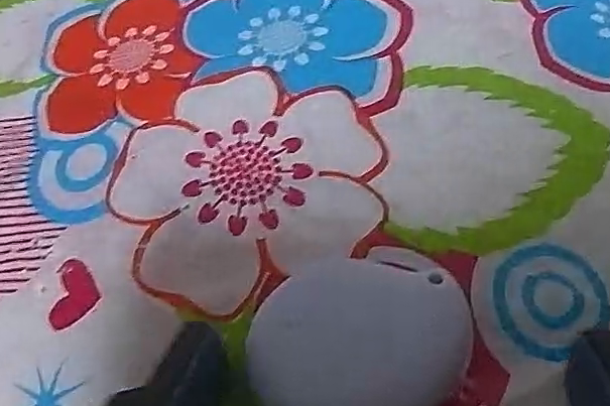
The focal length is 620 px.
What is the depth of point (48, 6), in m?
0.201
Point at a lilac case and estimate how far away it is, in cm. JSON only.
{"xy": [357, 353], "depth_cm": 11.4}
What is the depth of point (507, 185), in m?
0.150
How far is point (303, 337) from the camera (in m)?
0.116
